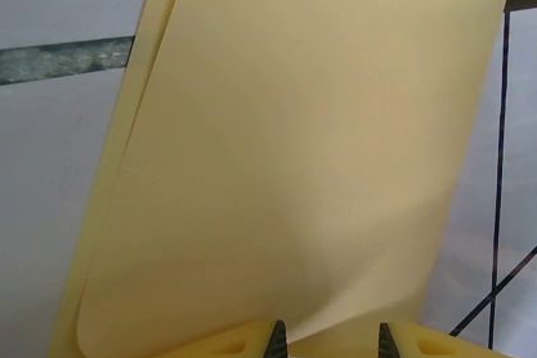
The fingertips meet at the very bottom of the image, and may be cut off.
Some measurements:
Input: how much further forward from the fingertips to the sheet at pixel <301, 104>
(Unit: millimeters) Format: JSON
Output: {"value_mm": 21}
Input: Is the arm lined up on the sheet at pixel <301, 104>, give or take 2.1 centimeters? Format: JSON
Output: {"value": false}
